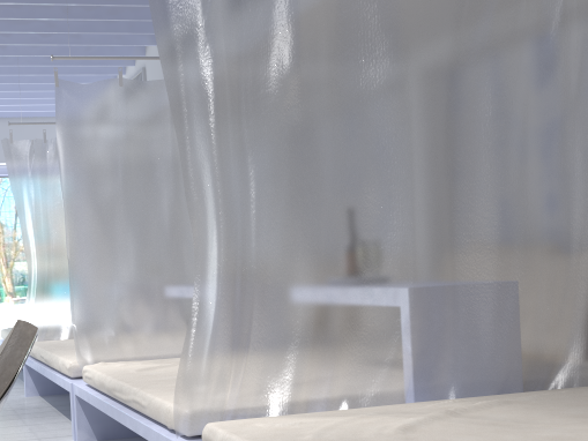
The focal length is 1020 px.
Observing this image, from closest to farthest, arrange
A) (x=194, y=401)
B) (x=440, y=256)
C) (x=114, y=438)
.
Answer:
(x=194, y=401) → (x=440, y=256) → (x=114, y=438)

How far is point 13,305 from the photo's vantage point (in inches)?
456

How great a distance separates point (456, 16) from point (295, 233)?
941 millimetres

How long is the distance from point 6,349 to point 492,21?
2150 mm

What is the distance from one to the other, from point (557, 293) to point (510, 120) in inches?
24.3

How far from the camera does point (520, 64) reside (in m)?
3.56

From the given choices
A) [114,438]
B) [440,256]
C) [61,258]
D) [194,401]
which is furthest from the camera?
[61,258]

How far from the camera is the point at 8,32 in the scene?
660cm

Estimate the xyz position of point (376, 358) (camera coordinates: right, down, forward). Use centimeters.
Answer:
(26, 45, 333)

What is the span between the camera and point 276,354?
3202mm

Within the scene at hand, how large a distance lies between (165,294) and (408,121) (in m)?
2.33

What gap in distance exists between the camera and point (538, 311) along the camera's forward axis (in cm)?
354

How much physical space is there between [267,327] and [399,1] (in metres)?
1.12

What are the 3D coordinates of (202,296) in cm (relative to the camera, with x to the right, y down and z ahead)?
(-28, 24, 318)

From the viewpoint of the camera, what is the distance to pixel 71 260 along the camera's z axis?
517 centimetres

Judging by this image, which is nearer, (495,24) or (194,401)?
(194,401)

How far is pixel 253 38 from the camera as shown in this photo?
3.24 meters

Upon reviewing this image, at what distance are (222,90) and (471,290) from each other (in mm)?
1086

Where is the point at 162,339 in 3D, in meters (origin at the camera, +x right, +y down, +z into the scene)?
(-0.69, 0.63, 5.34)

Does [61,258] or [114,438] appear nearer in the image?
[114,438]

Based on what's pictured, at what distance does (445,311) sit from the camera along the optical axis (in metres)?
3.47

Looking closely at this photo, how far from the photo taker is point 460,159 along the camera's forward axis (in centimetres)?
352

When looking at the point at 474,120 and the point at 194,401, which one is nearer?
the point at 194,401
